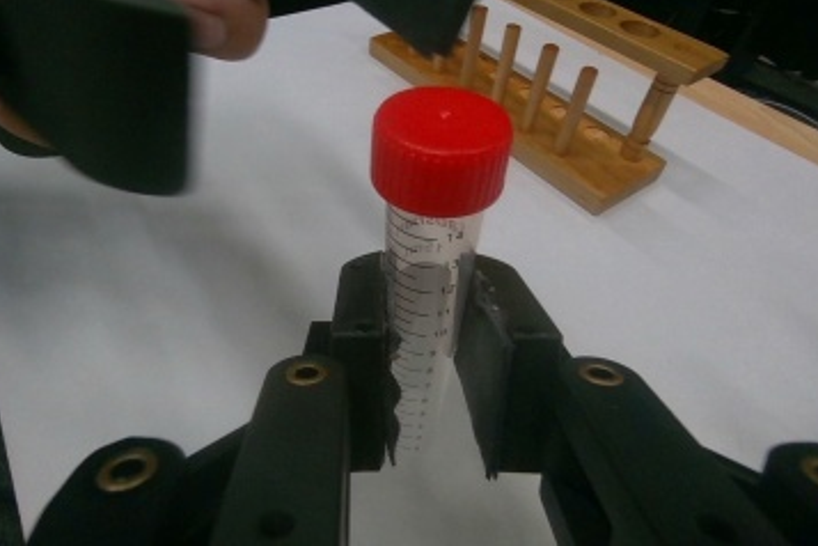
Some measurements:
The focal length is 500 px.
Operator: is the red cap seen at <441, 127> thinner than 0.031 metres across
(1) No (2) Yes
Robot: 2
